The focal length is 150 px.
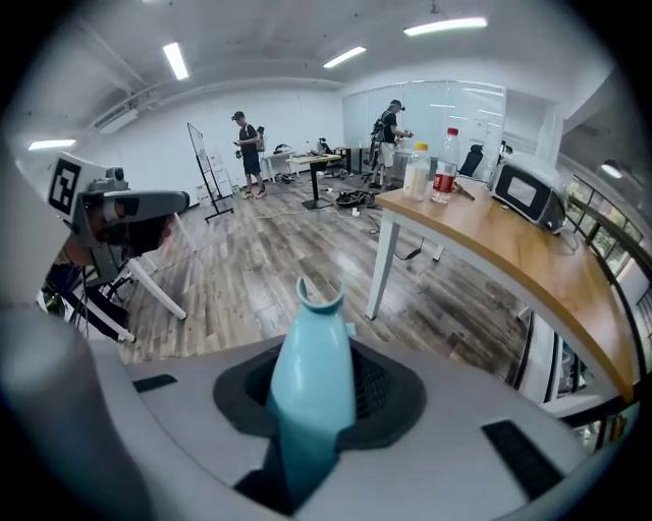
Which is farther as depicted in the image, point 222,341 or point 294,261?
point 294,261

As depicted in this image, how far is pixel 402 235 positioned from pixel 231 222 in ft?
8.326

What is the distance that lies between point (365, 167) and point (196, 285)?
190.24 inches

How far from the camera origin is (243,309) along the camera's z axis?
1064 mm

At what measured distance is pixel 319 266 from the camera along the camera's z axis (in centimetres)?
135.5

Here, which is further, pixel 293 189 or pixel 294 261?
pixel 293 189

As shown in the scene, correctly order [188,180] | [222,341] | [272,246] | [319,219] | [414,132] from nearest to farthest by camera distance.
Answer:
[222,341] → [272,246] → [319,219] → [414,132] → [188,180]

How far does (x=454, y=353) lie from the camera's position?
67.5 centimetres

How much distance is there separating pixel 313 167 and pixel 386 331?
2199mm

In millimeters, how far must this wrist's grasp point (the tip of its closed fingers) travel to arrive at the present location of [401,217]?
454

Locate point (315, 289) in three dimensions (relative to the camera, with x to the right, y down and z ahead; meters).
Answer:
(-0.071, 0.241, 1.166)

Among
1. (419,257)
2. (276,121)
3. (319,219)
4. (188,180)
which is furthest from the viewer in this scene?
(276,121)

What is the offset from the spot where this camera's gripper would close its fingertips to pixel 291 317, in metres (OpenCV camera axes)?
(-0.215, 0.355, 0.892)

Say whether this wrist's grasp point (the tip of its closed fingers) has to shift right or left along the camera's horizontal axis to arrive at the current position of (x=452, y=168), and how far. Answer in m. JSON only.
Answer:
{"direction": "right", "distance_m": 0.382}

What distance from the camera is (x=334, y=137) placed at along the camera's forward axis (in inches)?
173.37

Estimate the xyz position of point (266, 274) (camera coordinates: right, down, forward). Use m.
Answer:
(-0.523, 0.144, 1.334)

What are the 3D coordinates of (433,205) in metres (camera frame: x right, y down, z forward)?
(0.334, -0.163, 0.401)

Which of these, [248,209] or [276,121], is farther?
[276,121]

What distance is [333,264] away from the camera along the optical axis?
1365 millimetres

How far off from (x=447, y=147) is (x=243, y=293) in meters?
1.477

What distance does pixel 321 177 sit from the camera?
12.997 ft

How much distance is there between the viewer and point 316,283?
121.3 centimetres

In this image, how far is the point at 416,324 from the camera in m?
0.870

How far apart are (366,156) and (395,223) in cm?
450.5

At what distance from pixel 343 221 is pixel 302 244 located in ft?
2.199

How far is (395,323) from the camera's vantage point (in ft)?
2.945

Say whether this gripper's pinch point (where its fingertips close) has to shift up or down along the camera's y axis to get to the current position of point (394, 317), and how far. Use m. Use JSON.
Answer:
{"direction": "down", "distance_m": 0.341}
